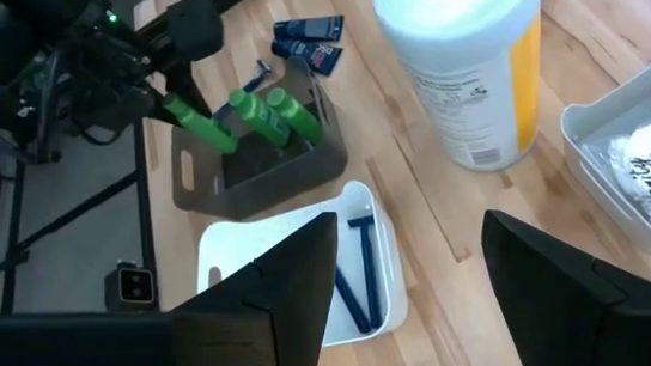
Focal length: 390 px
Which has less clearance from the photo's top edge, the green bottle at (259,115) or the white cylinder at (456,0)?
the white cylinder
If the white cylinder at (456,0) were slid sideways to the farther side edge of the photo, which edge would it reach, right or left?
left
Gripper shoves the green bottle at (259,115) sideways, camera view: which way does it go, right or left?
left
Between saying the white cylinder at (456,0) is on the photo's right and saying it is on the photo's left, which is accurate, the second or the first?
the first
